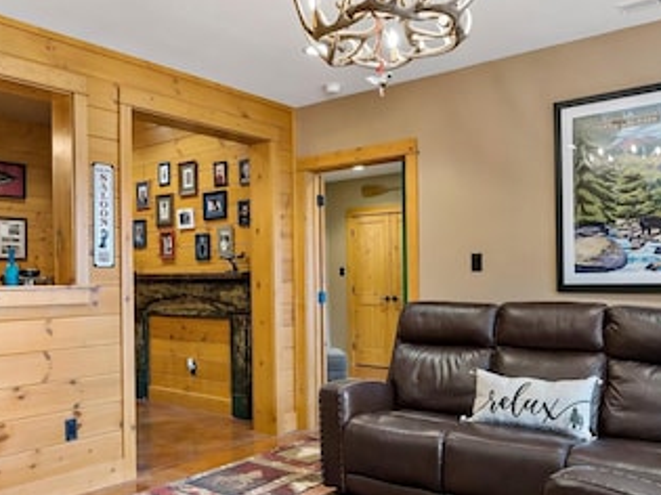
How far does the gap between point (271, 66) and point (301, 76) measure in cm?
28

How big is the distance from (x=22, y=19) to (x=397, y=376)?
2.86 meters

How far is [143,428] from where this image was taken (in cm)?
483

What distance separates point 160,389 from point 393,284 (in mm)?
3216

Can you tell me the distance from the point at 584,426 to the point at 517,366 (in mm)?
548

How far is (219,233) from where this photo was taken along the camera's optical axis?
5.58 metres

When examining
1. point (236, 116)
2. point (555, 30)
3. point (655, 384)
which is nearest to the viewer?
point (655, 384)

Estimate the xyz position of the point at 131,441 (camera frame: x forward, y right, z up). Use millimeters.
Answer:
(3603, -1205, -1169)

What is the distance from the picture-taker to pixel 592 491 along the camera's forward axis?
1902 mm

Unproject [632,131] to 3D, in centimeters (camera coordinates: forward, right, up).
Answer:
(380, 163, 62)

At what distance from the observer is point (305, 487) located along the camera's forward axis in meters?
3.48

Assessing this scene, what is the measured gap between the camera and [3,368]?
9.93 ft

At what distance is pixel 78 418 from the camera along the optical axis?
3343mm

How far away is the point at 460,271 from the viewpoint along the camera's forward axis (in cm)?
435

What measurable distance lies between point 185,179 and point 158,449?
2.62 m

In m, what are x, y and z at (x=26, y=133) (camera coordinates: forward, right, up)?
(5.37, -2.67, 1.00)

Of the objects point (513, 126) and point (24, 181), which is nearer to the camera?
point (513, 126)

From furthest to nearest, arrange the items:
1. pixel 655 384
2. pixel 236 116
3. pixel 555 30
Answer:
pixel 236 116, pixel 555 30, pixel 655 384

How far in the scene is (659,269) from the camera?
3695 mm

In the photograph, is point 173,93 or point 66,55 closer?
point 66,55

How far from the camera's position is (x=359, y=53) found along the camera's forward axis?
9.10ft

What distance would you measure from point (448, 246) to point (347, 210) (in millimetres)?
3977

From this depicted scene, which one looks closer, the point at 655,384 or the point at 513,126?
the point at 655,384
